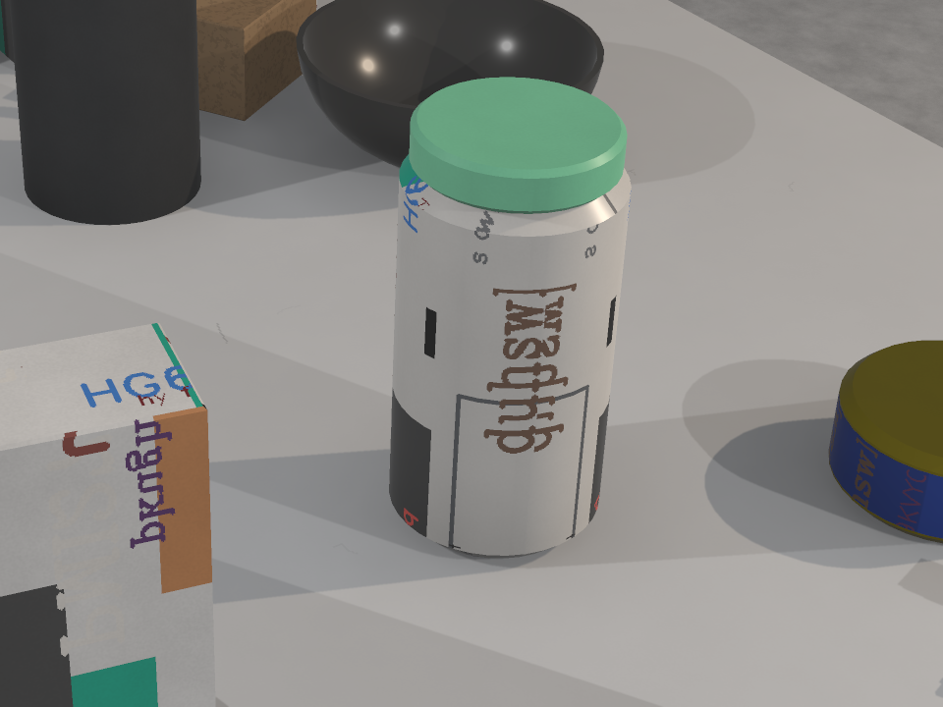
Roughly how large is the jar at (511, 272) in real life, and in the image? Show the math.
True size ≈ 15.8 cm
Endpoints: (502, 558), (518, 78)
Size in pixels = sqrt((518 - 502)^2 + (558 - 78)^2) = 480 px
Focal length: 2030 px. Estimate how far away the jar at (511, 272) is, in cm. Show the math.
Distance from the camera = focal length * true size / size in pixels = 2030 * 15.8 / 480 = 66.8 cm
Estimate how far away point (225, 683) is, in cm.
62.3
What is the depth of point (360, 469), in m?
0.719
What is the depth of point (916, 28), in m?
3.032
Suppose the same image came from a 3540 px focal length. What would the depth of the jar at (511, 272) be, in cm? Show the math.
Distance from the camera = focal length * true size / size in pixels = 3540 * 15.8 / 480 = 116.5 cm
